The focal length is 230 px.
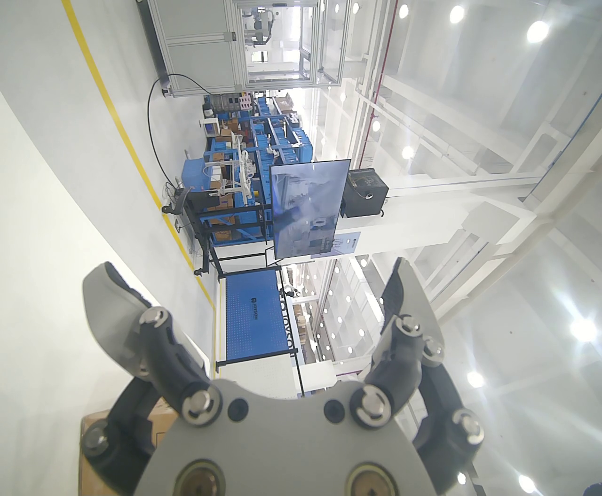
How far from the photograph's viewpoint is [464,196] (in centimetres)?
369.6

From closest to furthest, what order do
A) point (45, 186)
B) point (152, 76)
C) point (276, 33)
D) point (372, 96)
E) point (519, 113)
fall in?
point (45, 186) → point (152, 76) → point (276, 33) → point (519, 113) → point (372, 96)

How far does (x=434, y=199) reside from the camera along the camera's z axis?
11.992 ft

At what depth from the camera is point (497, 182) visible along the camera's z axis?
372.8 cm

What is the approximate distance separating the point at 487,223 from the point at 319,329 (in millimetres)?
4876

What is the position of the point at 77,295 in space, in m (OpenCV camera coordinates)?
(-0.291, 0.059, 0.296)

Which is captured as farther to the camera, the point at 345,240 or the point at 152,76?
the point at 345,240

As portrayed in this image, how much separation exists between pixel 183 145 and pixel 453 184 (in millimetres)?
4305

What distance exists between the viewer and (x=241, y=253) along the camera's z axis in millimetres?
3613

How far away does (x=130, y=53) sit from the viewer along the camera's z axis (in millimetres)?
1650

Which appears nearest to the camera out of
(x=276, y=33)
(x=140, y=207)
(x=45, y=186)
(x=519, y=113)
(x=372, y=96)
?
(x=45, y=186)

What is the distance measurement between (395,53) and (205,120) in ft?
14.212

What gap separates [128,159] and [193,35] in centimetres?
155.8

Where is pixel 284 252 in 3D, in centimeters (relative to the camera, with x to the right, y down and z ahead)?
(-4.2, 0.4, 308.3)

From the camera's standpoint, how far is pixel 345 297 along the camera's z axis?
667.0 centimetres

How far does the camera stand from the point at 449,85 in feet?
13.199

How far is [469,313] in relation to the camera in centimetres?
515.3

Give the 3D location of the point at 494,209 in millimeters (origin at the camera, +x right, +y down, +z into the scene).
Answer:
(3431, -716, 3572)

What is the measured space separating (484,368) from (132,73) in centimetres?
743.5

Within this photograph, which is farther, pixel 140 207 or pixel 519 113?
pixel 519 113

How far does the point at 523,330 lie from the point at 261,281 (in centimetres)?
500.9

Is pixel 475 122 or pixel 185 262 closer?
pixel 185 262

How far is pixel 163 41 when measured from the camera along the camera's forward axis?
6.711ft
